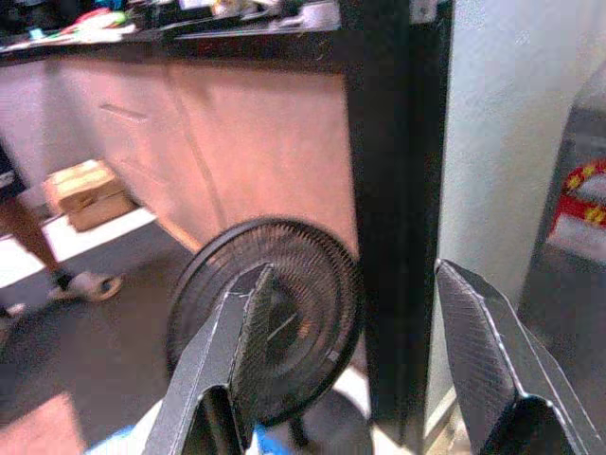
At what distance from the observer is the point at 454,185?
46.2 centimetres

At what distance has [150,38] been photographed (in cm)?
91.4

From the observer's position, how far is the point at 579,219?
469 mm

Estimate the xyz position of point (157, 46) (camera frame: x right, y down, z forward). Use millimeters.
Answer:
(-346, -427, 910)

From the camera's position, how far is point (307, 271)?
1.893ft

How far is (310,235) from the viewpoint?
55.3cm

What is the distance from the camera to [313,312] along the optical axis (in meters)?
0.606

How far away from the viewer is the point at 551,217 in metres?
0.517

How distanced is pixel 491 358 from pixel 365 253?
0.489 m

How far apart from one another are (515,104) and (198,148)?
2.520 feet

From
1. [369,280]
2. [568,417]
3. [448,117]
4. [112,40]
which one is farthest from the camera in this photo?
[112,40]

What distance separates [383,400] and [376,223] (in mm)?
434

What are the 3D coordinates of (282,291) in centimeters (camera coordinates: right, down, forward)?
(-3.3, 9.2, 56.7)

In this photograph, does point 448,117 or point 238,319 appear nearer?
point 238,319

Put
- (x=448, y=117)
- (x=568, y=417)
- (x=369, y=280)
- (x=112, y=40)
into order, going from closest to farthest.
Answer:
(x=568, y=417), (x=448, y=117), (x=369, y=280), (x=112, y=40)

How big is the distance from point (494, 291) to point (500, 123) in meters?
0.465

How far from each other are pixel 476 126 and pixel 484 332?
0.425 metres

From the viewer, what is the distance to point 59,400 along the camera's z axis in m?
1.084

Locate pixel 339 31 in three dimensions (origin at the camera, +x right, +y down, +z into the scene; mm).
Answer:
(38, -214, 420)

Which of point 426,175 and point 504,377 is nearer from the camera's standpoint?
point 504,377

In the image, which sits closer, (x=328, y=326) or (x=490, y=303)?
(x=490, y=303)

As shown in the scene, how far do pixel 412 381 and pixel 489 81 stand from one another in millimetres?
478

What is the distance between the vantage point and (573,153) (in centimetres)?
47.4
